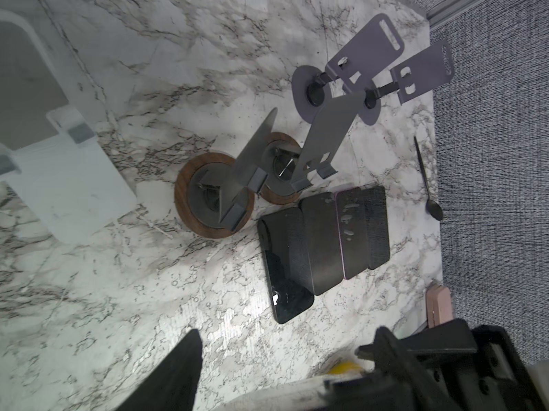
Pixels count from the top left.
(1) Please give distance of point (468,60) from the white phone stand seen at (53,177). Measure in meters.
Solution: Straight line: 0.833 m.
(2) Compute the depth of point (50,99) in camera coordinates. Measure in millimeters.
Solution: The camera is 151 mm from point (50,99).
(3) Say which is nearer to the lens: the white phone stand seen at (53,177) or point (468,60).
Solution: The white phone stand seen at (53,177) is in front.
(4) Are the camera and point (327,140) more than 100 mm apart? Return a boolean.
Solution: True
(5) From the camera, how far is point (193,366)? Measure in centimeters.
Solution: It's roughly 7.8 cm from the lens.
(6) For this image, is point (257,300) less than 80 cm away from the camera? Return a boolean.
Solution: True
